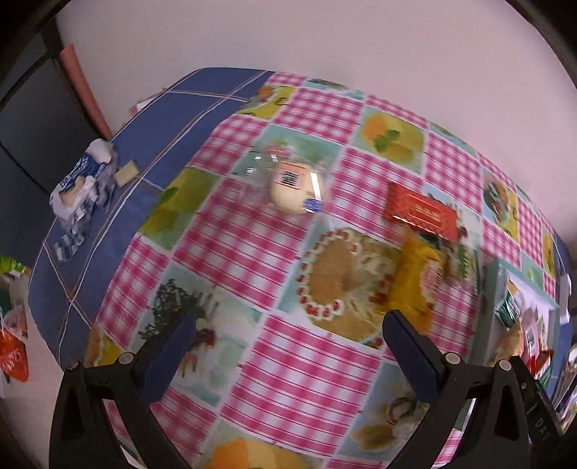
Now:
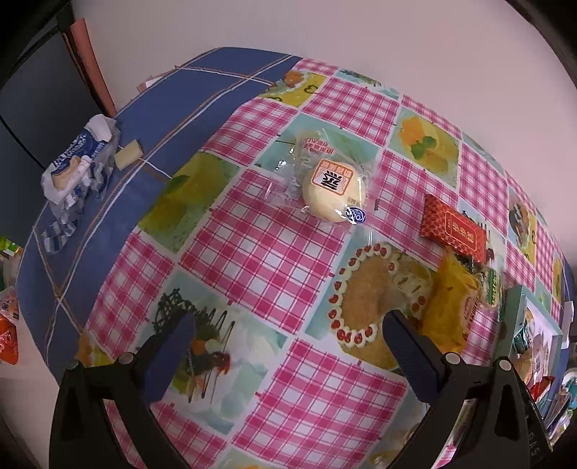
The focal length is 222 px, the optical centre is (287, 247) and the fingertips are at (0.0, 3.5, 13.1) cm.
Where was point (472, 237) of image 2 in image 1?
[438, 216]
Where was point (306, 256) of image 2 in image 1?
[276, 244]
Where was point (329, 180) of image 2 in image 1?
[288, 178]
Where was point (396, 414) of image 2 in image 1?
[374, 387]
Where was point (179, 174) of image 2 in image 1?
[170, 187]
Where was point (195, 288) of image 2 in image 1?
[186, 277]
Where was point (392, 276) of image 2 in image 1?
[355, 257]
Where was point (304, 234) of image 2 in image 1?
[273, 226]
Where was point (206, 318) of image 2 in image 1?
[195, 300]
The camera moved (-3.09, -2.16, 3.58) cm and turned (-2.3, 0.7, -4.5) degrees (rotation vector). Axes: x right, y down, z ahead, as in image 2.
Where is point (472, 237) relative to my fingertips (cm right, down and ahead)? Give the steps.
Same point in image 1: (438, 216)
Lens distortion: too large to triangulate
Depth ~ 20.3 cm
Right of the camera ~ 22.7 cm
Down from the camera ~ -1.3 cm
Offset = (right, down, depth) - fingertips = (22.7, -1.3, 20.3) - (0.0, 3.5, 13.1) = (22.7, -4.8, 7.2) cm
Between the fingers? no
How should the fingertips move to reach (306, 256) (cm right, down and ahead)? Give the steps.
Same point in image 1: (276, 244)
Lens distortion: small
Without the rotation = (276, 244) rotated by (2.3, -0.7, 4.5) degrees = (274, 234)
Disparity in x = 274 - 306 = -32 px
Pixels from centre = 274 - 287 = -13 px
Depth = (focal length * move right - pixels from centre * move ahead) / disparity = (222 * (-3.09) - (-13) * 3.58) / (-32) = (-685.98 - (-46.54)) / (-32) = -639.44 / (-32) = 20.0 cm
Right of the camera = (x - centre x) * depth / focal length = (306 - 287) * 20.0 / 222 = 1.7 cm
Down from the camera = (y - centre y) * depth / focal length = (256 - 247) * 20.0 / 222 = 0.8 cm
Offset = (right, down, depth) - fingertips = (1.7, 0.8, 20.0) - (0.0, 3.5, 13.1) = (1.7, -2.7, 6.9) cm
Between the fingers? no
